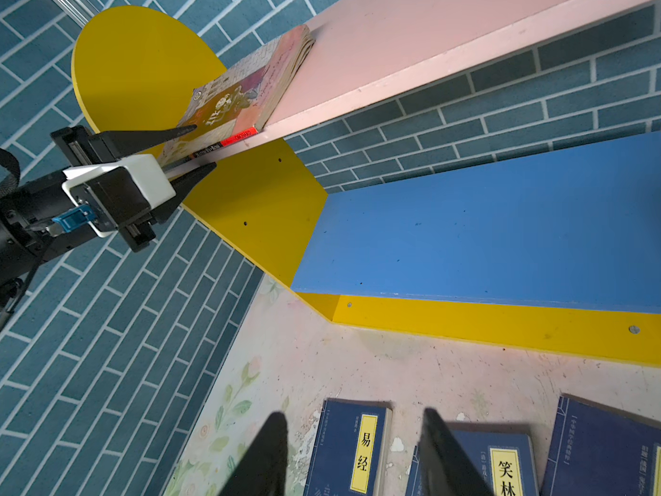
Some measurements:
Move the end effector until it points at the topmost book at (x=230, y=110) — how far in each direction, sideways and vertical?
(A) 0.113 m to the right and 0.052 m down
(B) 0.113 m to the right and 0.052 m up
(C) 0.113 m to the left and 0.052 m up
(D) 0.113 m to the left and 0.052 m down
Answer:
C
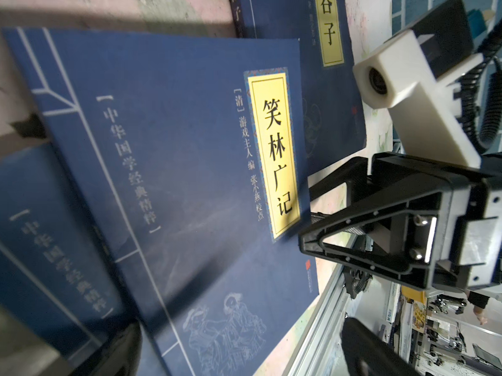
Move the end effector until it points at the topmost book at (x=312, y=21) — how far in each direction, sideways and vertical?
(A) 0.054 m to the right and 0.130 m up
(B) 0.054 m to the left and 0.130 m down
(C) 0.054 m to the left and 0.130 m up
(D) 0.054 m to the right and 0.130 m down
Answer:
A
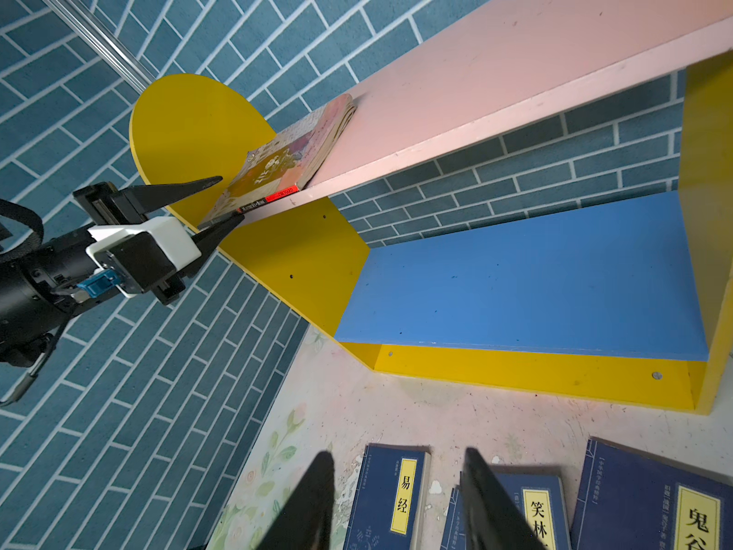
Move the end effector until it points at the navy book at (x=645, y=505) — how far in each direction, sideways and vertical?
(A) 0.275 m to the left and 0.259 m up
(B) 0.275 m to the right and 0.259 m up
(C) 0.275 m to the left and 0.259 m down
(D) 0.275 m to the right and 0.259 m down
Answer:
D
